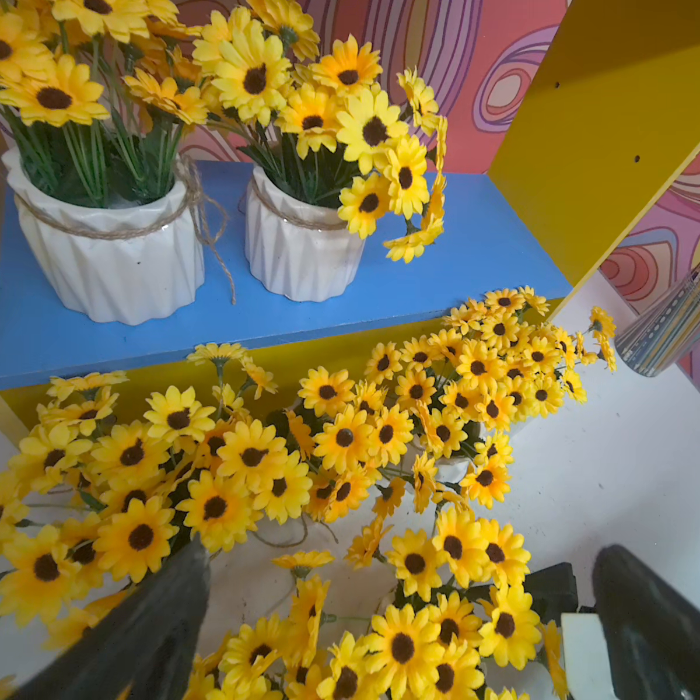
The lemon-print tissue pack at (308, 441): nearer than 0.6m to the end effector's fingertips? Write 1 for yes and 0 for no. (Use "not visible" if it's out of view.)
not visible
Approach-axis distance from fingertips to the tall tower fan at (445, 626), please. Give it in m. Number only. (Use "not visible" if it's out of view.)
not visible
